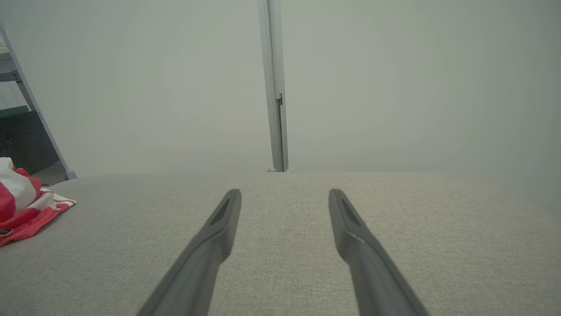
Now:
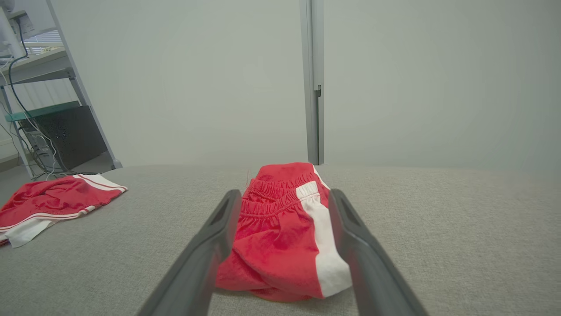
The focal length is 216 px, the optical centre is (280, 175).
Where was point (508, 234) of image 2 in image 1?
[437, 231]
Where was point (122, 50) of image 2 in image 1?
[75, 53]
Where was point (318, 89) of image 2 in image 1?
[279, 98]
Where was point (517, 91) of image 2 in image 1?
[455, 101]
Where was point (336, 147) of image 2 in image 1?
[299, 153]
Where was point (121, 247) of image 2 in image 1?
[66, 265]
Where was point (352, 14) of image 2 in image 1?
[308, 28]
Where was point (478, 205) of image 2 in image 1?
[415, 206]
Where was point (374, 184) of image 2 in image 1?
[326, 189]
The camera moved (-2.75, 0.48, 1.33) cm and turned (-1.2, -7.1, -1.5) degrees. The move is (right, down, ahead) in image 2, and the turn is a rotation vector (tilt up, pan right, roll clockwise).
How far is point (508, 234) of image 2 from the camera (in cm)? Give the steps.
In image 1: (437, 231)
Lens distortion: too large to triangulate
Depth by eye ≈ 23.6 cm
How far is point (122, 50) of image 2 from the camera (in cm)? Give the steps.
In image 1: (75, 53)
Lens distortion: too large to triangulate
Depth by eye ≈ 77.8 cm
